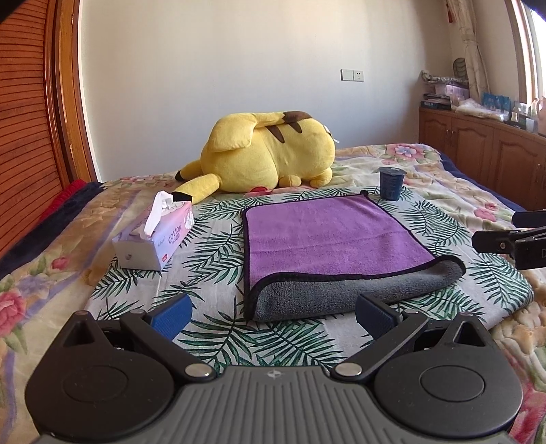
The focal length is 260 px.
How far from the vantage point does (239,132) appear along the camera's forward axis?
572 millimetres

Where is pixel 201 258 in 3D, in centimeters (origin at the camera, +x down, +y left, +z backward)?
(3.2, 10.8, -36.0)

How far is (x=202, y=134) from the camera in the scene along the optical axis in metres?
1.443

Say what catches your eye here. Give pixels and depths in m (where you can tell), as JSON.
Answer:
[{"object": "towel", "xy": [328, 235], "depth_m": 0.387}, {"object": "window", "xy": [533, 51]}, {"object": "bed", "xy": [443, 177], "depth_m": 0.707}]

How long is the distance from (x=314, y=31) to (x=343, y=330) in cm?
167.3

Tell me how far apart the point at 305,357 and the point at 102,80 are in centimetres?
186.5

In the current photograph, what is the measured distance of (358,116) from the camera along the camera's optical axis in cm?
148.8

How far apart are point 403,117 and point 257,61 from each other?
106.7 cm

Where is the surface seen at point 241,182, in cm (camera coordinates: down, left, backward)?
(-13.2, 8.3, -60.8)

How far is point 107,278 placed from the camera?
32.0cm

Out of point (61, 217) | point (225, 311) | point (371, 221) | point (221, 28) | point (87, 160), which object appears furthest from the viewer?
point (87, 160)

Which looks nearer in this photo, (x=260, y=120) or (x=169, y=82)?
(x=260, y=120)

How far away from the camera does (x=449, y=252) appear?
32.5 centimetres

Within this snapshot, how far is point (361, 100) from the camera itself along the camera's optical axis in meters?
1.431

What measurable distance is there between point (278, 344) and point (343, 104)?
160.9 cm

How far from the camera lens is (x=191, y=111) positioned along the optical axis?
136.2cm

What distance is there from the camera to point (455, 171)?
30.08 inches
